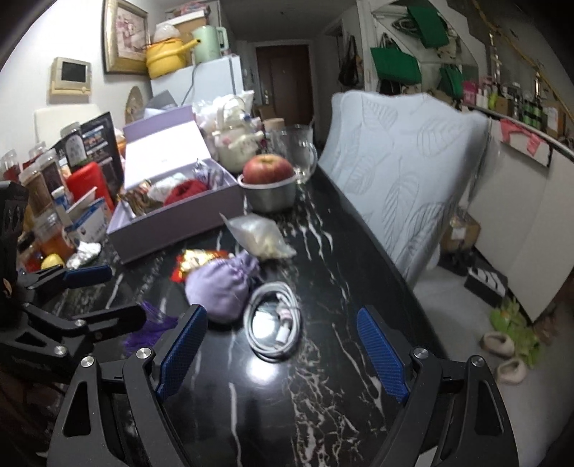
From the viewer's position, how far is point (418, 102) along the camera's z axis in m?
0.338

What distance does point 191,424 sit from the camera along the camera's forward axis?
119 mm

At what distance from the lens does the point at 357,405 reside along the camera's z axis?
0.126 m

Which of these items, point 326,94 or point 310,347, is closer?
point 310,347

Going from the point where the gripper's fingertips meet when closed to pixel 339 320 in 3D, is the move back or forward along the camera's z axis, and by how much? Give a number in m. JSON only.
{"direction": "forward", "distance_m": 0.061}

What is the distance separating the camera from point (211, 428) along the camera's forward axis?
0.387 ft

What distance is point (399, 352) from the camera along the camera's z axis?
0.074m

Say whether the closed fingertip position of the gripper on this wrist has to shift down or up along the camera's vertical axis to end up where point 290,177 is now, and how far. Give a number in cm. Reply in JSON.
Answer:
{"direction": "up", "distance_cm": 13.7}

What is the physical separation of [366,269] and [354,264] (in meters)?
0.016

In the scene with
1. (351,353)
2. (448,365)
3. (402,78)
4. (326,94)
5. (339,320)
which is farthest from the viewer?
(326,94)

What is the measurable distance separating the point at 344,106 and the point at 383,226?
36.1cm

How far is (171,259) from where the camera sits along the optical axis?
0.283 metres

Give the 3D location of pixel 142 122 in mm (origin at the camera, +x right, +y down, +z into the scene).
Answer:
(-411, -361, 482)

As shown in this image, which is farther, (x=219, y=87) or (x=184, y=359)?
(x=219, y=87)

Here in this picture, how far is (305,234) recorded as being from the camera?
29.9 cm

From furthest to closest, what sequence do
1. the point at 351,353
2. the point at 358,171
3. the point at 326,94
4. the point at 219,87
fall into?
the point at 326,94 → the point at 219,87 → the point at 358,171 → the point at 351,353

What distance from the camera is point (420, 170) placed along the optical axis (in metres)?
0.310

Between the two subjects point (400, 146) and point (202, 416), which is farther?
point (400, 146)

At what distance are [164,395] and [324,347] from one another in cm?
14.1

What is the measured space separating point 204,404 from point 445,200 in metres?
0.383

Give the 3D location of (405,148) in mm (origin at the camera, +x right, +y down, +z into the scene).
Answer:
(238, -187, 351)

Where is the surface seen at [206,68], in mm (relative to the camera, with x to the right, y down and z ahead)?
(-397, -928, 832)

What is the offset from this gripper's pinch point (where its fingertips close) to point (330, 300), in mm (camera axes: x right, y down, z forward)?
(46, 18, 81)

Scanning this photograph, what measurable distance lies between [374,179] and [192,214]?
14.48 inches

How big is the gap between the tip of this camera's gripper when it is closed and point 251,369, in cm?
7.7

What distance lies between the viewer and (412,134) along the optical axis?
13.19 inches

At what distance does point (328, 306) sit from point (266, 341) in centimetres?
6.8
